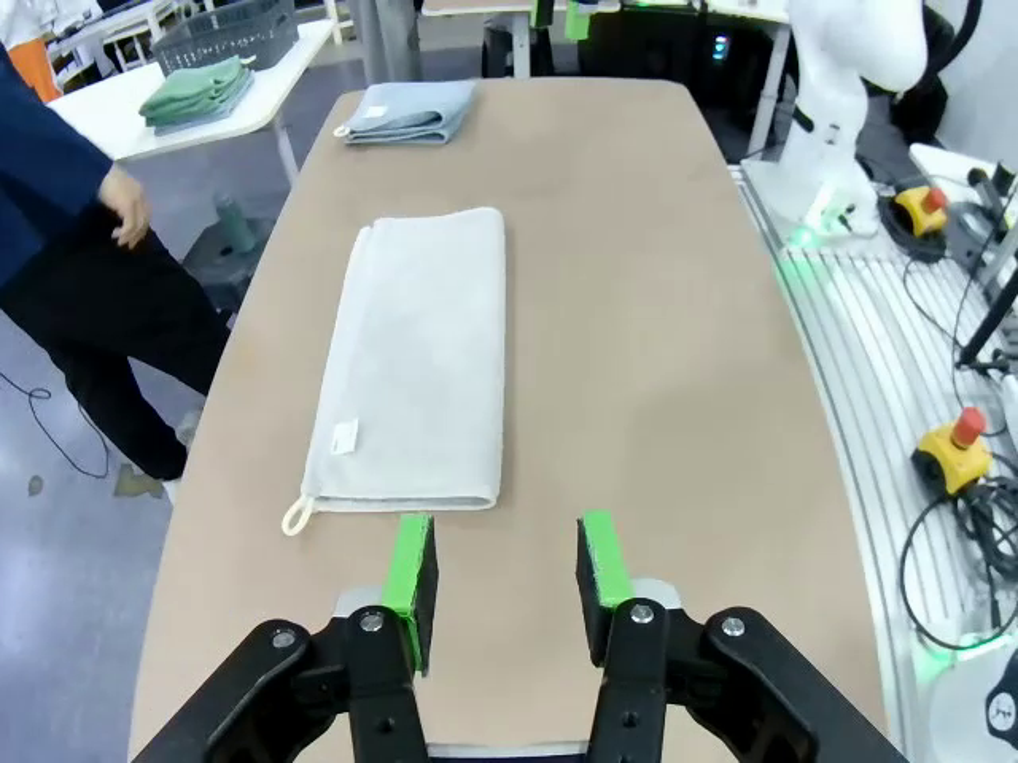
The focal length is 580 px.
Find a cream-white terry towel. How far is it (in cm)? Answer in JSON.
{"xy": [407, 422], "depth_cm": 49.9}
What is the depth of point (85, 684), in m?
1.10
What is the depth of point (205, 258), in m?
1.35
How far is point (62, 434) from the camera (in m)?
1.55
